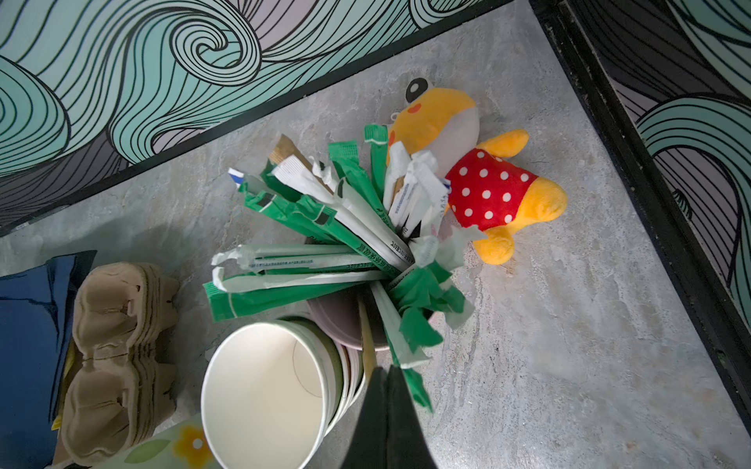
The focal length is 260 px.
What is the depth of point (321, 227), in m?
0.170
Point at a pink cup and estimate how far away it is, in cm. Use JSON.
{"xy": [345, 321], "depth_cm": 19.1}
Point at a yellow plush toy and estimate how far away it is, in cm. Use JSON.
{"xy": [468, 162], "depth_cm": 27.0}
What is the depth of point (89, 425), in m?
0.325
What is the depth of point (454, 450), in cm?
28.3
